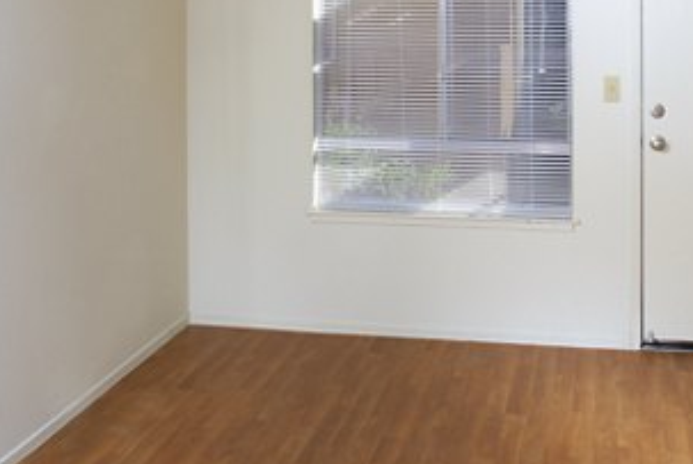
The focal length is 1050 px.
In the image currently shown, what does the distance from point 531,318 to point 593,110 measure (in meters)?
0.98

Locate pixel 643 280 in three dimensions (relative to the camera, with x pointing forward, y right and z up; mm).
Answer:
(4545, 1316, -214)

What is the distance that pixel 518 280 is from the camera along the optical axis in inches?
185

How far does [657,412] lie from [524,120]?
1.46 meters

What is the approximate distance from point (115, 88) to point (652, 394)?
2.45 m

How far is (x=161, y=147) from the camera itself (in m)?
4.76

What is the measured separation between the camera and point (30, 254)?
3.67 meters

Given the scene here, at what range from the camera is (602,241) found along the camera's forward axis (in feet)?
15.0

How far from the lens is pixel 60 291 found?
3901 mm

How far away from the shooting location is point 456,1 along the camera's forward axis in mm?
4629

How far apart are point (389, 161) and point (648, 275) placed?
1.28m

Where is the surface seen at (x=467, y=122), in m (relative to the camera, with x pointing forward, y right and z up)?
(4.69, 0.55, 0.49)

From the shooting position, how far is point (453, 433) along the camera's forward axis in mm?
3697

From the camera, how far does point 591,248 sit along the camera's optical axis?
4.59 meters

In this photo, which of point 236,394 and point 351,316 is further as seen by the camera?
point 351,316

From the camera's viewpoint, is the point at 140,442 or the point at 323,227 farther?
the point at 323,227

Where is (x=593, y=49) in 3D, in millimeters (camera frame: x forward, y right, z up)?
(4490, 1078, 801)

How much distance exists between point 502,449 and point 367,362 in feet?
3.60

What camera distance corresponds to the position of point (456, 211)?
4.77m

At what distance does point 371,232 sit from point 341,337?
509mm
